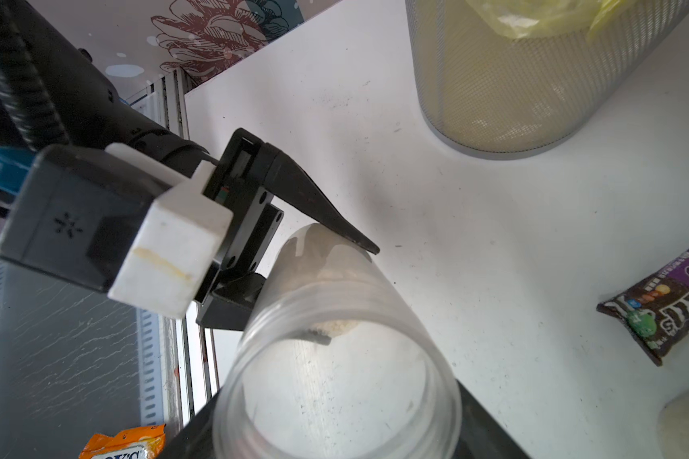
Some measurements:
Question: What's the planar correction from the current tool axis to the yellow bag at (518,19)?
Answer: The offset is 10.3 cm to the right and 12.5 cm up.

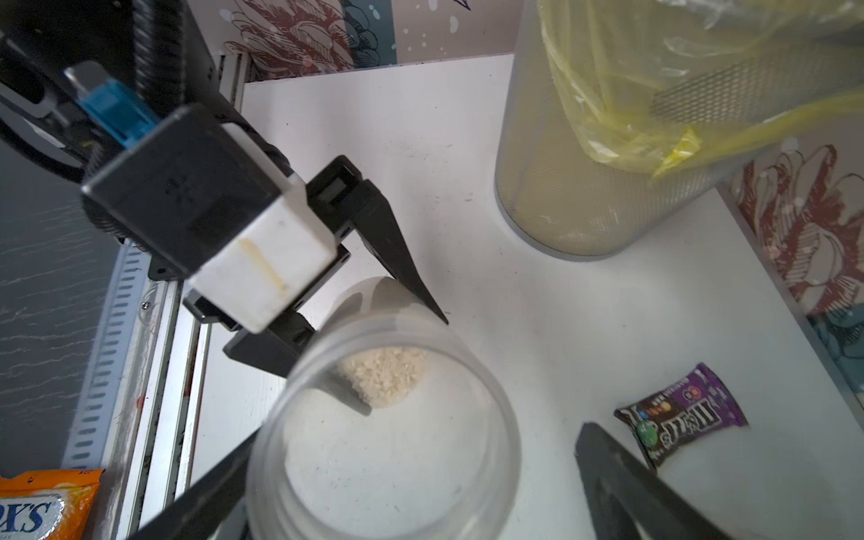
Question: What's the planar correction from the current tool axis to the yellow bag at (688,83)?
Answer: The offset is 14.5 cm to the right and 9.8 cm up.

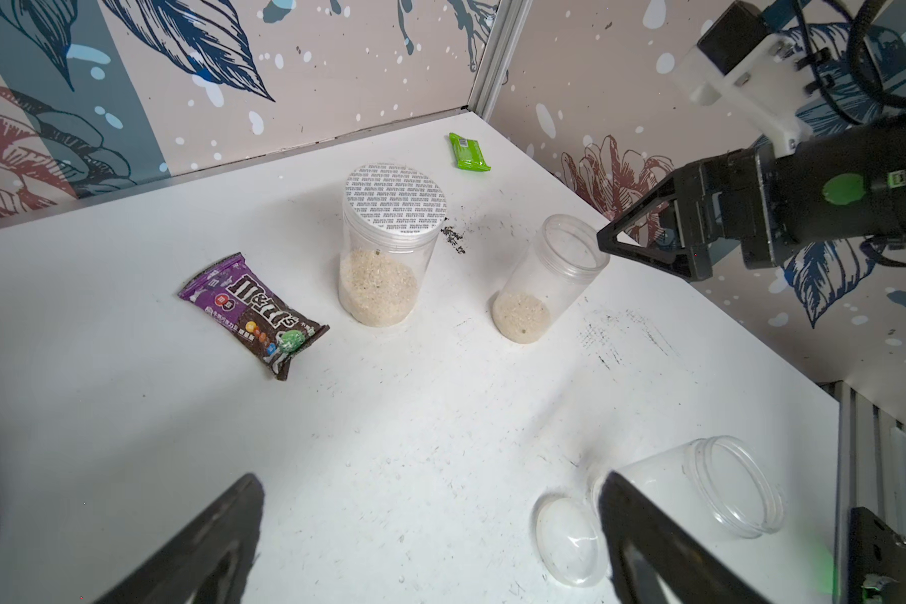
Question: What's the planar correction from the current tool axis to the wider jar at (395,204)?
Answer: The offset is 2.5 cm to the left and 2.7 cm up.

